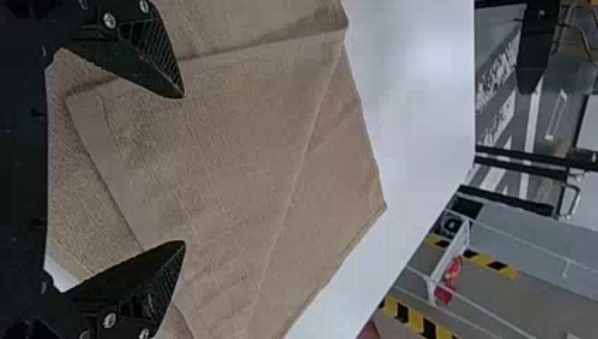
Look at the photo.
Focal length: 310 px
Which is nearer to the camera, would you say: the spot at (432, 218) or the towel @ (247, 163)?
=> the towel @ (247, 163)
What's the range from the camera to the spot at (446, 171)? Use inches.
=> 26.3 inches
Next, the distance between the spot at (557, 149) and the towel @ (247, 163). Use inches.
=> 227.0 inches
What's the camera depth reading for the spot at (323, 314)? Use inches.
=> 18.1 inches
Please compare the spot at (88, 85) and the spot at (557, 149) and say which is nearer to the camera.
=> the spot at (88, 85)
